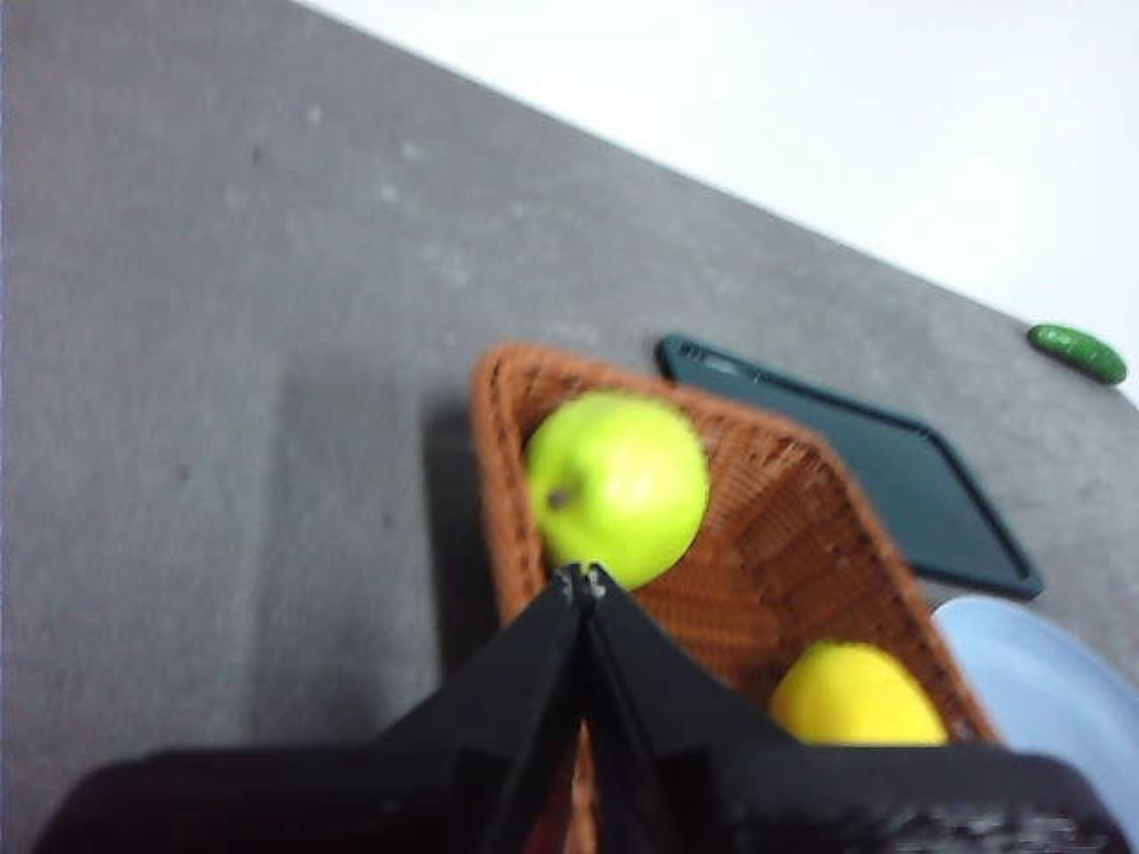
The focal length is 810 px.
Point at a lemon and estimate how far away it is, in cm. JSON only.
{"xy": [848, 692], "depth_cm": 28.0}
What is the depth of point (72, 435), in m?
0.276
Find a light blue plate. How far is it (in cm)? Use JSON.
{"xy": [1054, 701], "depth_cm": 45.8}
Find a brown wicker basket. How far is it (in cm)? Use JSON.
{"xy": [792, 564], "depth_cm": 37.8}
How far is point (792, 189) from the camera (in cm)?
87.2
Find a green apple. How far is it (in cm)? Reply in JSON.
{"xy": [614, 461], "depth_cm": 27.7}
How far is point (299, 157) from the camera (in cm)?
48.4
